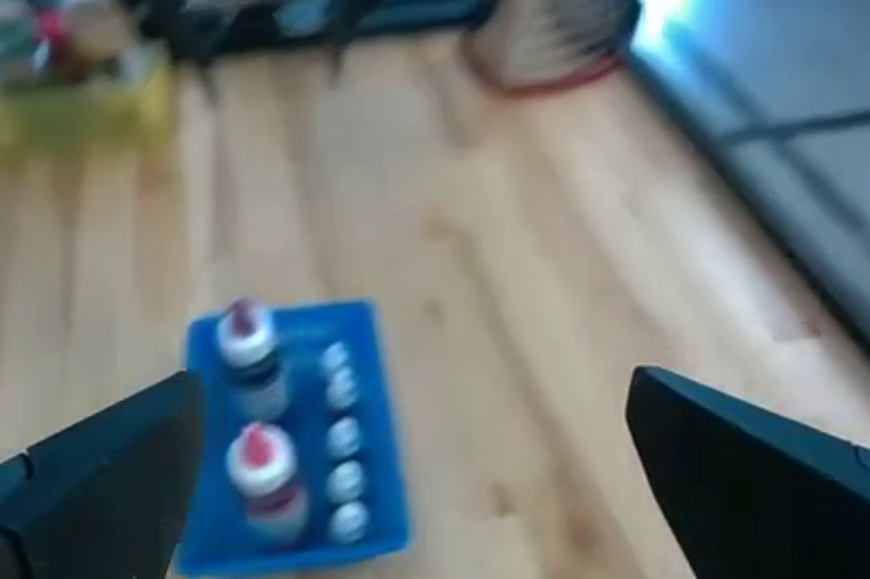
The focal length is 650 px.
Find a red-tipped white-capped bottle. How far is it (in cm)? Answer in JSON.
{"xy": [260, 453], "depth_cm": 29.1}
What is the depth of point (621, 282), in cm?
48.7
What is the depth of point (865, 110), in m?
2.002
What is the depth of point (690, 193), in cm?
54.8
